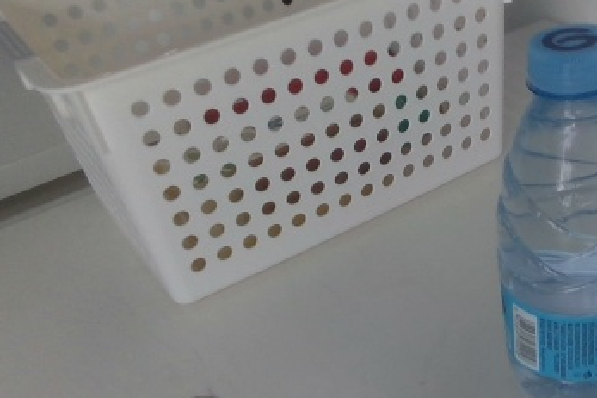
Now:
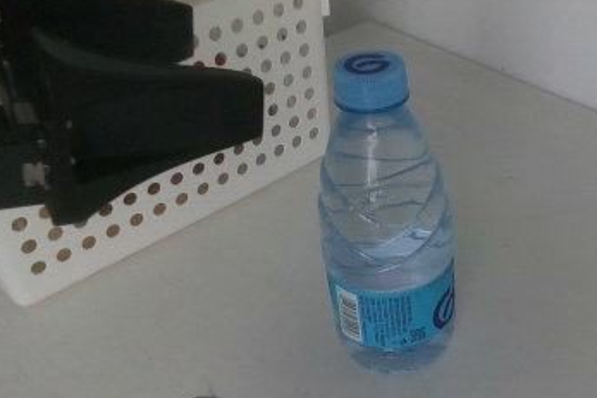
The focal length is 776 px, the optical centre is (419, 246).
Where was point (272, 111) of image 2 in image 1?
[443, 108]
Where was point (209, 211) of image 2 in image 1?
[371, 214]
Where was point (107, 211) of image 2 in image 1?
[270, 209]
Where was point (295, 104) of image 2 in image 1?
[467, 101]
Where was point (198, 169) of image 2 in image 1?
[364, 169]
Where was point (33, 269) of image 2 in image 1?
[193, 266]
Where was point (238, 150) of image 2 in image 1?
[405, 150]
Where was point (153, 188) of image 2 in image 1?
[317, 187]
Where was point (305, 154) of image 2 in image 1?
[475, 157]
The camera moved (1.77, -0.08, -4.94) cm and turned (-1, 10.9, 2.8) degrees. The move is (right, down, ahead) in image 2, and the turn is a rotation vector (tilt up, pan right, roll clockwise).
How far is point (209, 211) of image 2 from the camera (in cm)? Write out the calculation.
Match in image 1: (371, 214)
Lens distortion: small
Without the rotation = (371, 214) rotated by (1, -10.9, -2.8) degrees = (217, 205)
Disparity in x = 217 − 209 = 8 px, too small to triangulate
Depth by eye ≈ 52.0 cm
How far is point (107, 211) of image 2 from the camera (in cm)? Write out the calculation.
Match in image 1: (270, 209)
Lens distortion: small
Without the rotation = (270, 209) rotated by (1, -10.9, -2.8) degrees = (107, 204)
Disparity in y = 204 − 211 = -7 px, too small to triangulate
Depth by eye ≈ 46.2 cm
